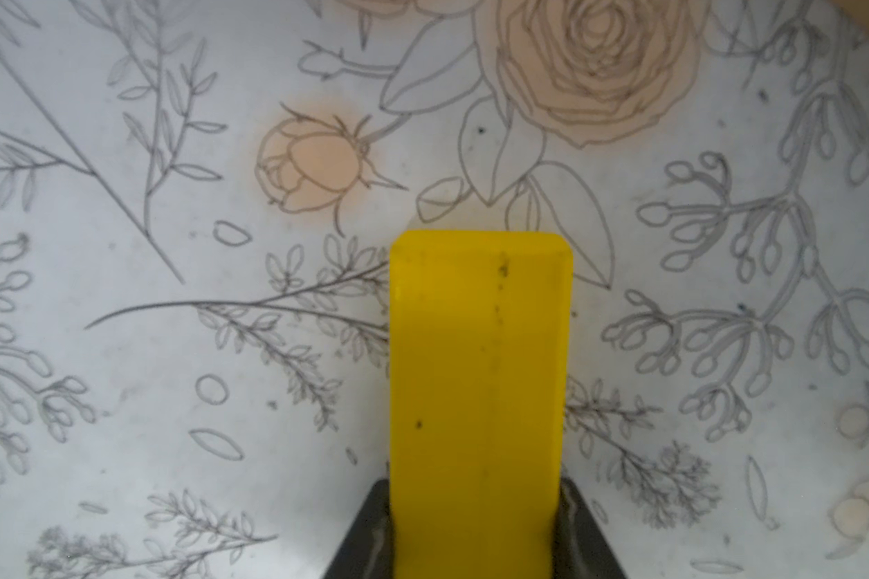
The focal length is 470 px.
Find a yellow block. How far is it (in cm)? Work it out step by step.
Pixel: (481, 289)
Opposite edges: (390, 442), (560, 443)
Size in pixels = √((560 - 390)² + (443 - 442)²) = 170 px
Real size ≈ 2.8 cm
Depth = focal length × real size / size in pixels = 470 × 2.8 / 170 = 7.7 cm
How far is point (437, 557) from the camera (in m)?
0.081
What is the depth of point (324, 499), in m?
0.097
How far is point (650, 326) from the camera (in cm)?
9.0
